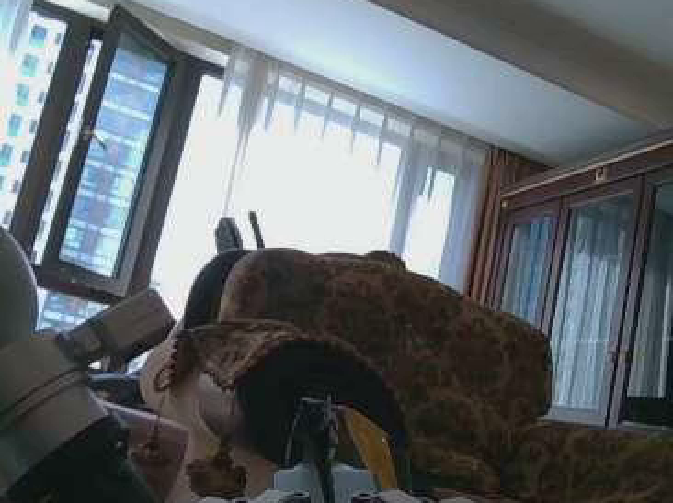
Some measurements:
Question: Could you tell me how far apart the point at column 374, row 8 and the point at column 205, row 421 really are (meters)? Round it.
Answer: 2.5

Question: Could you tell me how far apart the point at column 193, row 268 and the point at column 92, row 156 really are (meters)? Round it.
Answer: 0.8

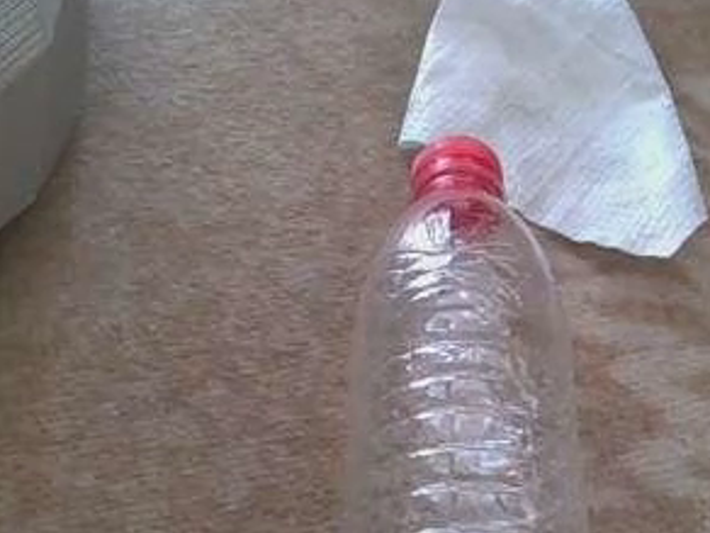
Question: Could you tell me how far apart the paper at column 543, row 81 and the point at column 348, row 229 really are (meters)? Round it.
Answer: 0.1

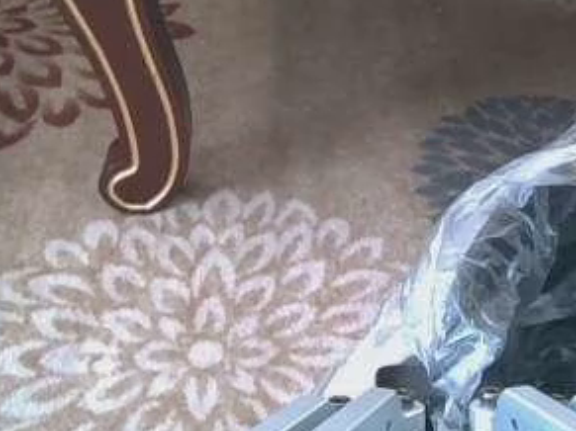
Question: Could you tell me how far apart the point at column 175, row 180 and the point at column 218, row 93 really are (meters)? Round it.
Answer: 0.2

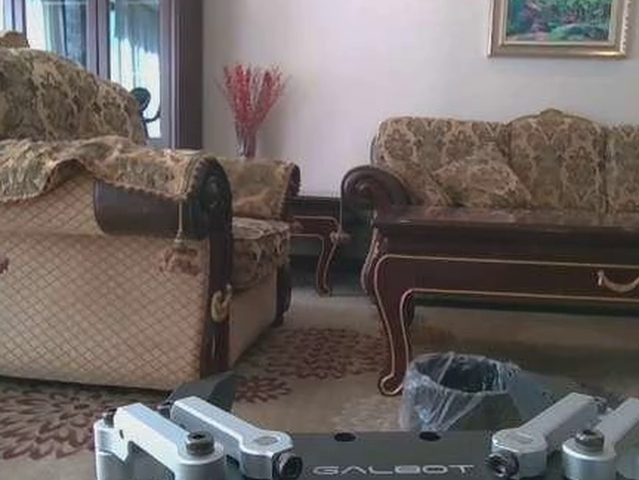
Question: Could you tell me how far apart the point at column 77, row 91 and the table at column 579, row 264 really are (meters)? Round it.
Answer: 1.7

